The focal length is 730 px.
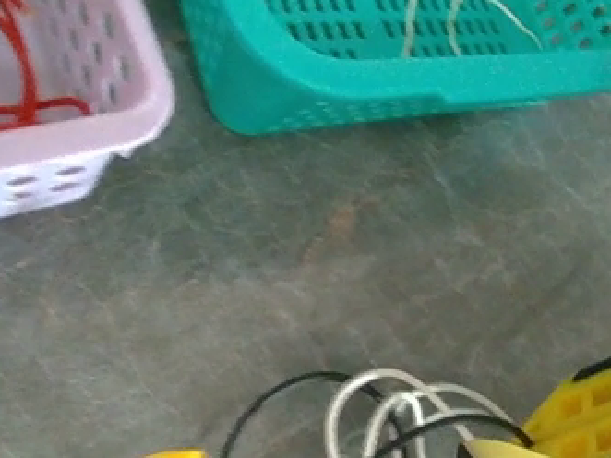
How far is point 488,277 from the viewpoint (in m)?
0.34

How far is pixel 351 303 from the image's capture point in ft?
0.98

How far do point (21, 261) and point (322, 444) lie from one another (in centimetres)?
12.8

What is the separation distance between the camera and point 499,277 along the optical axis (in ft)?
1.11

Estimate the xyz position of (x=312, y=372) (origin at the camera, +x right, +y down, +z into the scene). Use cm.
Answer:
(0.3, 5.5, 28.3)

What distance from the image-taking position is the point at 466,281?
329 millimetres

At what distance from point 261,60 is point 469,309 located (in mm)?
177

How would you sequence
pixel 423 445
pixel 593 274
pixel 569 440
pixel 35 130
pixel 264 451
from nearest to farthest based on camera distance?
pixel 35 130 → pixel 569 440 → pixel 264 451 → pixel 423 445 → pixel 593 274

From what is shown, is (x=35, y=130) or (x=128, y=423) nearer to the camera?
(x=35, y=130)

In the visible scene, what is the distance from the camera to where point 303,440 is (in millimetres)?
272

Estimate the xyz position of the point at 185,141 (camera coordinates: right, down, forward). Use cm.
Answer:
(-4.8, -3.5, 29.3)

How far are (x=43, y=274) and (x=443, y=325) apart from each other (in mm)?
166

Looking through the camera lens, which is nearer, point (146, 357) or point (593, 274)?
point (146, 357)

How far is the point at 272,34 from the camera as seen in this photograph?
19.6 cm

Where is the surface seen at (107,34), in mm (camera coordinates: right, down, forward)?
(-59, -59, 218)

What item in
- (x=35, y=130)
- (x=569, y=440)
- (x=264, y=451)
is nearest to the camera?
(x=35, y=130)

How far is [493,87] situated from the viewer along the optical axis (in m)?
0.23

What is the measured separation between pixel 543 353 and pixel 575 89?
139 millimetres

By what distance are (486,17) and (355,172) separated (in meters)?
0.14

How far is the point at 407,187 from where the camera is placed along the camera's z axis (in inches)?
13.09

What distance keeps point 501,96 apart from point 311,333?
4.67 inches

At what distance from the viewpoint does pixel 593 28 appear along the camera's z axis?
0.36 metres

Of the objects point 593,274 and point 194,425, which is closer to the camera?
point 194,425
